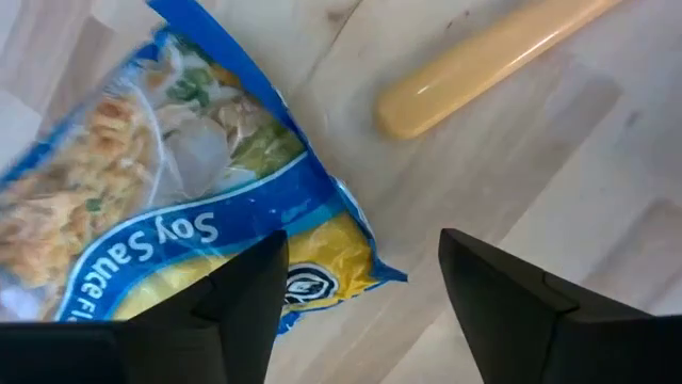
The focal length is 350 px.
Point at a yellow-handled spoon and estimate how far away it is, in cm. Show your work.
Location: (418, 101)
Opposite edges: (481, 33), (507, 74)
Apparent span = √((507 − 481)² + (74 − 33)²) = 49 px
Physical span ≈ 1.7 cm
Depth = focal length × physical span / apparent span = 350 × 1.7 / 49 = 12.1 cm
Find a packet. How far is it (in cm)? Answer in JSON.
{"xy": [176, 170], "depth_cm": 10.8}
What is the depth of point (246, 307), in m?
0.07
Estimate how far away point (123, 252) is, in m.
0.11
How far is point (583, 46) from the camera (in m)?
0.11
